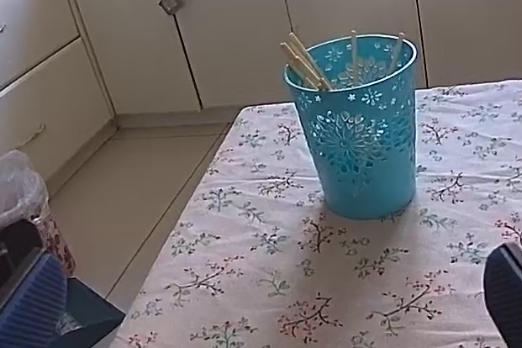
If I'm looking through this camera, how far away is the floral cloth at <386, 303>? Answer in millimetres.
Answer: It's 414 millimetres away.
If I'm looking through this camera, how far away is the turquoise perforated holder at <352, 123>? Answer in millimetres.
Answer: It's 465 millimetres away.
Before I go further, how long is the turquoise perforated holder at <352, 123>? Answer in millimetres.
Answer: Maybe 197 millimetres.
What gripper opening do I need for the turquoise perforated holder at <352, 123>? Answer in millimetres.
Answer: The turquoise perforated holder at <352, 123>: about 112 millimetres.
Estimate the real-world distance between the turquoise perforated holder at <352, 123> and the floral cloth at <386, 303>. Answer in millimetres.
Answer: That's roughly 163 millimetres.
